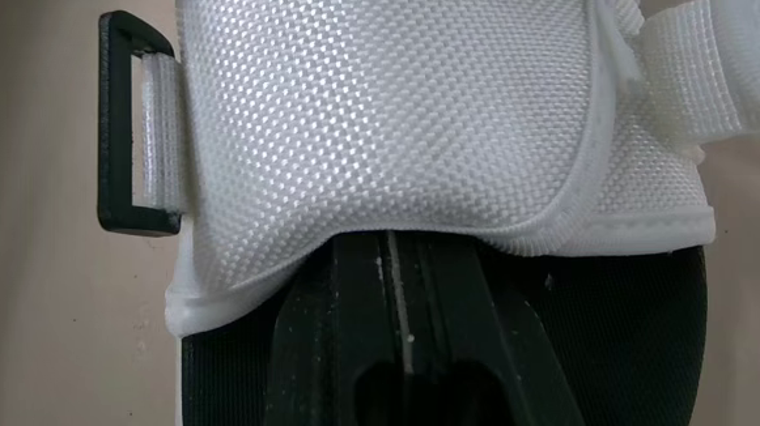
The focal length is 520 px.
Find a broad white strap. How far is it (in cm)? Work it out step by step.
Pixel: (165, 141)
Endpoints: (161, 53), (167, 209)
Apparent size = √((167 - 161)² + (209 - 53)²) = 156 px
Physical size ≈ 2.5 cm
Depth = focal length · physical size / apparent size = 520 · 2.5 / 156 = 8.3 cm
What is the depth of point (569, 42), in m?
0.083
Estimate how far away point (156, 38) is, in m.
0.086
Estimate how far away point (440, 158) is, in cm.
6.5
